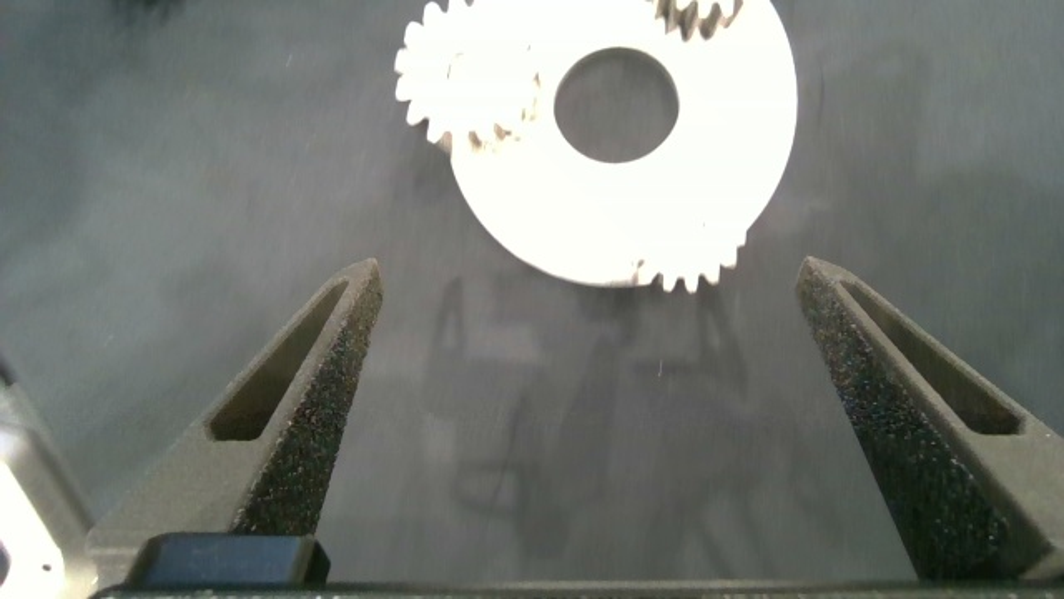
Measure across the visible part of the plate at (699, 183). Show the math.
Real size ≈ 12.7 cm
Opposite edges: (453, 145), (790, 145)
Apparent size = 790 - 453 = 337 px
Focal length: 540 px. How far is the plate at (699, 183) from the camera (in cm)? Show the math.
Depth = focal length × real size / apparent size = 540 × 12.7 / 337 = 20.4 cm
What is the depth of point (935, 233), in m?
0.208
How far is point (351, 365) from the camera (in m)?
0.109
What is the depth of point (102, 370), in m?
0.247
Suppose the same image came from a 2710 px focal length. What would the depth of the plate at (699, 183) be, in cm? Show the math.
Depth = focal length × real size / apparent size = 2710 × 12.7 / 337 = 102.1 cm
